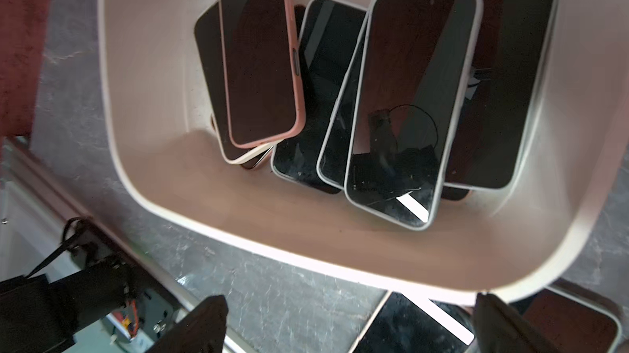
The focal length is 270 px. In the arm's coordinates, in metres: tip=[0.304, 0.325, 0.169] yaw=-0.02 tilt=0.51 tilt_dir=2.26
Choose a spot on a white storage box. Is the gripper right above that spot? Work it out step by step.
White storage box: pixel (347, 241)
Going straight down, the gripper lands at: (398, 224)
Error right in the image: about -0.036 m
Error up in the image: about -0.014 m
Image right, in the arm's axes = (cos(yaw), sin(yaw)) = (cos(-0.02), sin(-0.02)) = (1.000, -0.020)
Image up, in the arm's axes = (-sin(yaw), cos(yaw)) = (0.020, 1.000)
Move = error right * image right + error up * image up = -0.036 * (1.000, -0.020) + (-0.014) * (0.020, 1.000) = (-0.036, -0.013) m
Target = tip + move = (0.304, 0.325) + (-0.036, -0.013) = (0.268, 0.312) m
Length of the move = sqrt((-0.036)^2 + (-0.013)^2) = 0.038 m
Lined up (within 0.02 m)? 0.038 >= 0.02, so no
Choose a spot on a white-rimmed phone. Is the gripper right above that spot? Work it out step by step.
White-rimmed phone: pixel (413, 342)
Going straight down, the gripper lands at: (398, 224)
Error right in the image: about 0.010 m
Error up in the image: about -0.113 m
Image right, in the arm's axes = (cos(yaw), sin(yaw)) = (cos(-0.02), sin(-0.02)) = (1.000, -0.020)
Image up, in the arm's axes = (-sin(yaw), cos(yaw)) = (0.020, 1.000)
Move = error right * image right + error up * image up = 0.010 * (1.000, -0.020) + (-0.113) * (0.020, 1.000) = (0.008, -0.113) m
Target = tip + move = (0.304, 0.325) + (0.008, -0.113) = (0.312, 0.212) m
Length of the move = sqrt(0.008^2 + (-0.113)^2) = 0.113 m
Lined up (within 0.02 m)? 0.113 >= 0.02, so no
